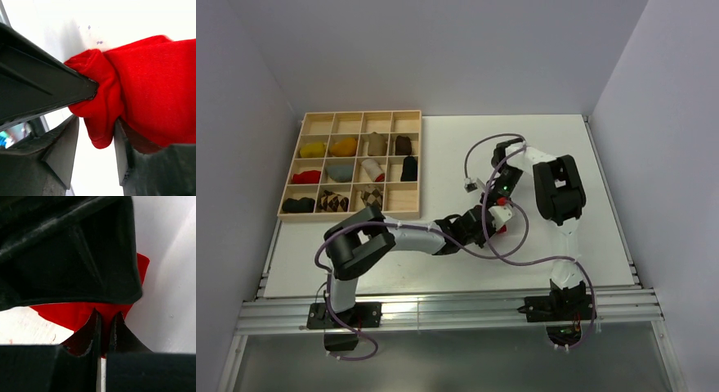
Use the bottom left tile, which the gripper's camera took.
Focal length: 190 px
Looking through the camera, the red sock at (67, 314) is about 7 inches away.
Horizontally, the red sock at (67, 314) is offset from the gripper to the left.
